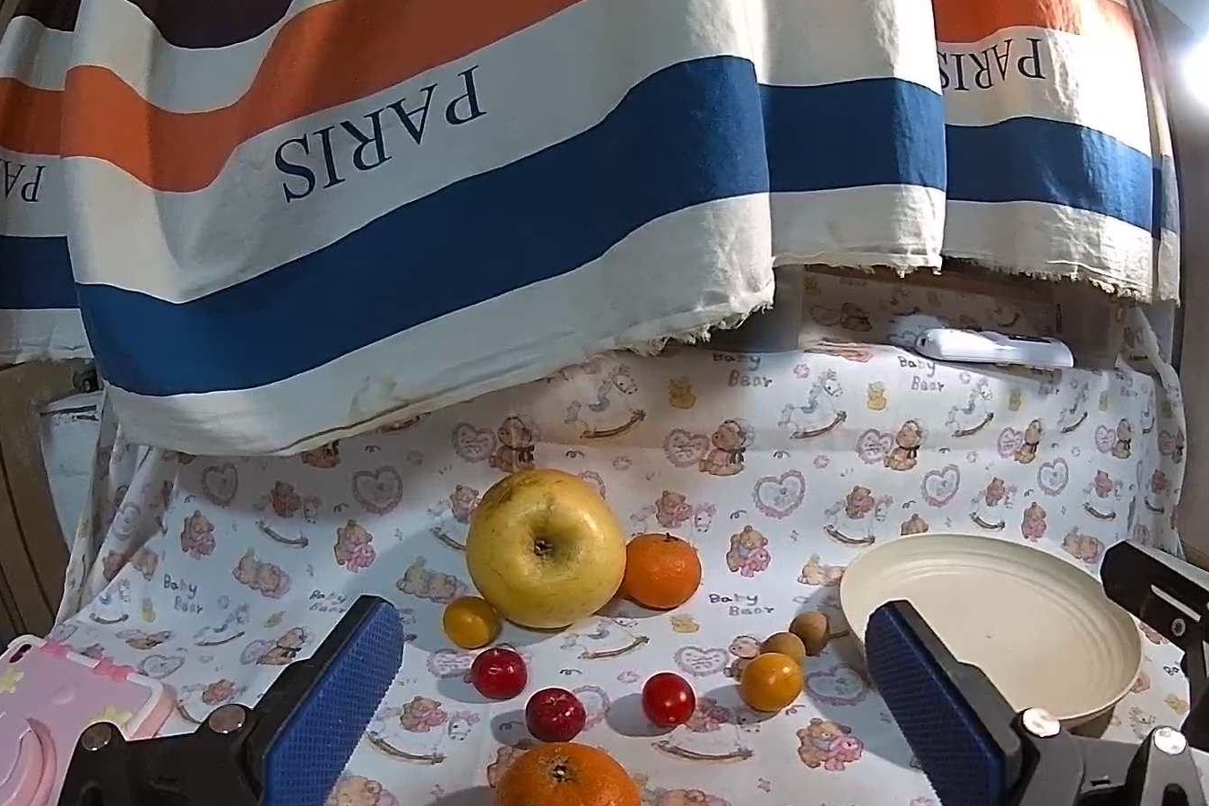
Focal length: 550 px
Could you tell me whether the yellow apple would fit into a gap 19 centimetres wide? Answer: Yes.
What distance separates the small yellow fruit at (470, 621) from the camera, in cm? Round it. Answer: 27 centimetres.
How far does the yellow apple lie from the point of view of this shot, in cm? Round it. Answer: 27 centimetres.
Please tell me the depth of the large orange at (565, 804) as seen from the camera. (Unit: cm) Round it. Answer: 14 centimetres.
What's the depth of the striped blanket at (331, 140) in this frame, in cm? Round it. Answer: 23 centimetres.
